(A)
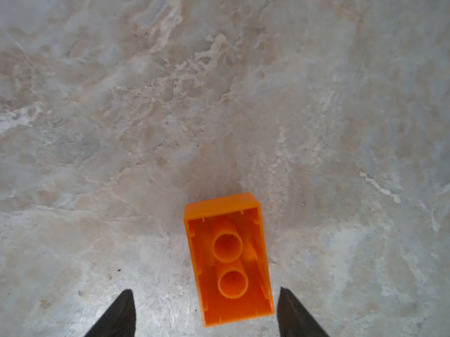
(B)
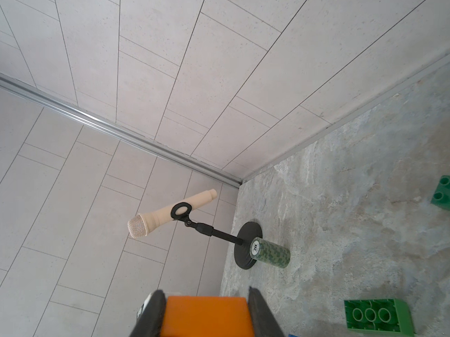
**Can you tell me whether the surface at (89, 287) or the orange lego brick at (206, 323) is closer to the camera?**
The orange lego brick at (206, 323), it seems.

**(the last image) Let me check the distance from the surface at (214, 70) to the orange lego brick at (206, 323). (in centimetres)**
Somewhere around 44.3 centimetres.

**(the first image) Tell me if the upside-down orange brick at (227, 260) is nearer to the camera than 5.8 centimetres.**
no

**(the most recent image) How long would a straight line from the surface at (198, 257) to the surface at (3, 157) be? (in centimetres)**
Just about 62.9 centimetres.

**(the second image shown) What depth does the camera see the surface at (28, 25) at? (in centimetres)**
46.2 centimetres from the camera.

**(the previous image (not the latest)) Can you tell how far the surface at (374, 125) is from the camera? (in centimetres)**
13.1 centimetres from the camera.

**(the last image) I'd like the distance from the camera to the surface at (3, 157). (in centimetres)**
Its depth is about 60.1 centimetres.

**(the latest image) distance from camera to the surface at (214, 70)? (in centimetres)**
It's 45.8 centimetres away.

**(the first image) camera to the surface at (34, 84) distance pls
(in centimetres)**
I'd estimate 10.5 centimetres.

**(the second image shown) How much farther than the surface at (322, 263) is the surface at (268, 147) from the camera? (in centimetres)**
Around 21.1 centimetres deeper.

